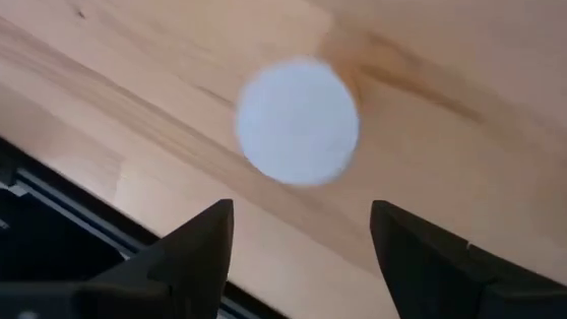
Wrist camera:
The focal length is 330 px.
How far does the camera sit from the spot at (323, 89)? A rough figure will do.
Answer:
Approximately 11 centimetres.
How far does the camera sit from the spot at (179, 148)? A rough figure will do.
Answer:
Approximately 21 centimetres.
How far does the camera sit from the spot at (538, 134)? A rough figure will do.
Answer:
Approximately 16 centimetres.
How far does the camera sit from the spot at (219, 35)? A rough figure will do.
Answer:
Approximately 18 centimetres.
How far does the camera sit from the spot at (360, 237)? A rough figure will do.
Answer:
Approximately 20 centimetres.
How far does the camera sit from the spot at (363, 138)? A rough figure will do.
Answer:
Approximately 18 centimetres.
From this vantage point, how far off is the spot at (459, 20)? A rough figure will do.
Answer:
Approximately 15 centimetres.
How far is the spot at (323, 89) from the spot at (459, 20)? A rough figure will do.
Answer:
Approximately 9 centimetres.
